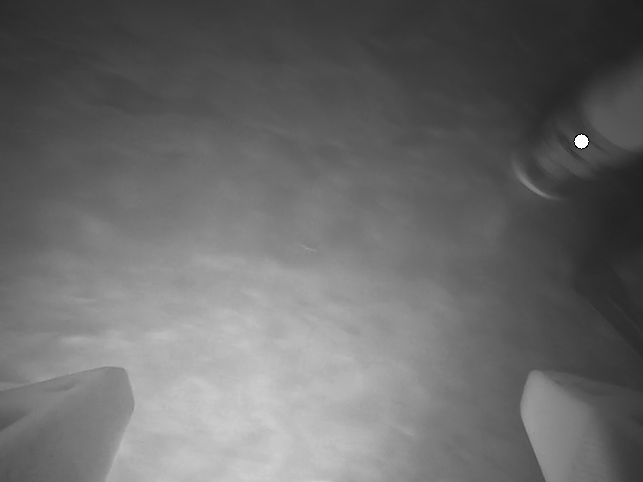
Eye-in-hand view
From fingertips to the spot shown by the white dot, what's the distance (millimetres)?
222
